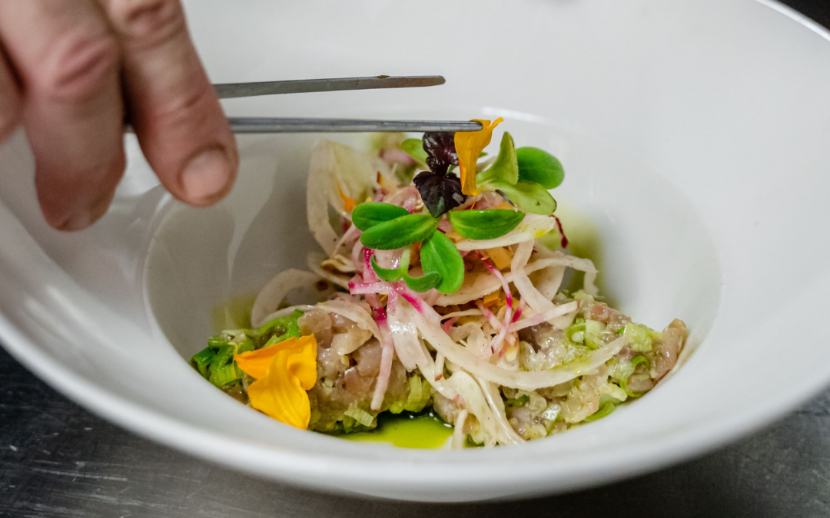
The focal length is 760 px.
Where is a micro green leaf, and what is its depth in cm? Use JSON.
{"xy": [400, 232], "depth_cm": 18.1}
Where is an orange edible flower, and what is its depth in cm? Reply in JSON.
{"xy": [283, 379], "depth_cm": 17.5}
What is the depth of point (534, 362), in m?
0.19
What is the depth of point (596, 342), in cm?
18.8
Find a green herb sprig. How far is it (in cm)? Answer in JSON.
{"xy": [432, 241], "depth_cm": 18.4}
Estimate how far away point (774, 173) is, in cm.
18.8
